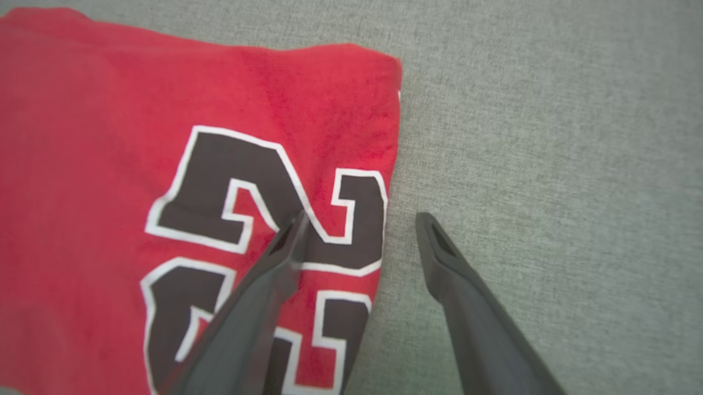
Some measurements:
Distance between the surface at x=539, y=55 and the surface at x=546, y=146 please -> 1.8 in
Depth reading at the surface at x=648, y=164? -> 4.3 in
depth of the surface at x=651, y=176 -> 4.2 in
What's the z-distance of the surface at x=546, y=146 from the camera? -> 4.4 in
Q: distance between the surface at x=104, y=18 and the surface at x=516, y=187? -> 9.2 in
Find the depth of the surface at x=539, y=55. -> 4.8 in
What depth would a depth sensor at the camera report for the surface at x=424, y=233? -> 3.6 in
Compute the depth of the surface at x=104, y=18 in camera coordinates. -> 5.8 in
